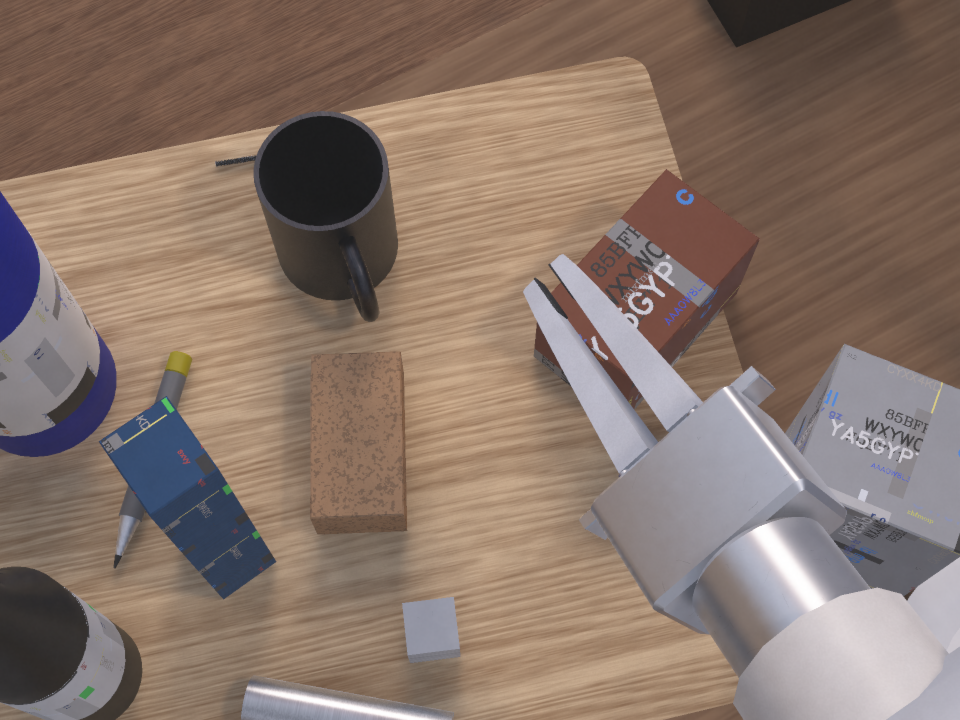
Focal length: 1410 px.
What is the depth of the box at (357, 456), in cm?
79.6
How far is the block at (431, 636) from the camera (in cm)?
74.1
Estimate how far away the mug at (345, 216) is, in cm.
79.5
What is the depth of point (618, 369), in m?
0.754
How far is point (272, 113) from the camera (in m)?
1.695
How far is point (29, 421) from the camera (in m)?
0.764
